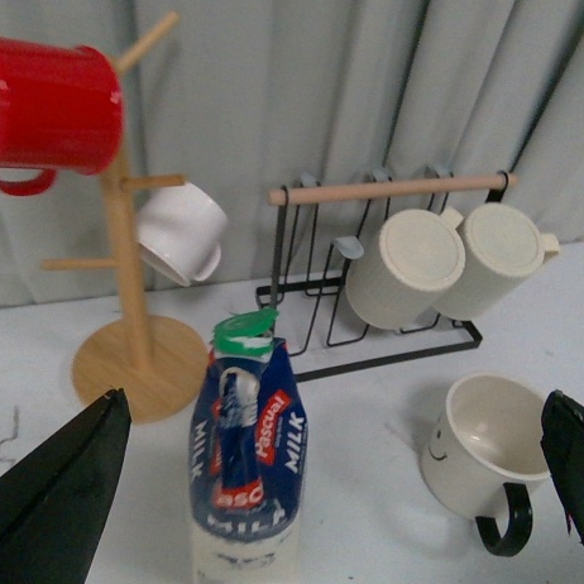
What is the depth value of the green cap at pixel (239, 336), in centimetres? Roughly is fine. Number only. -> 25
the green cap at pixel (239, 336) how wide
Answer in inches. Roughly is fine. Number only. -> 1
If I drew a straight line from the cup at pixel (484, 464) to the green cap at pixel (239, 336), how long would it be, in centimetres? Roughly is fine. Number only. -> 21
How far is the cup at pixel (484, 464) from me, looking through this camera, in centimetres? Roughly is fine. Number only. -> 35
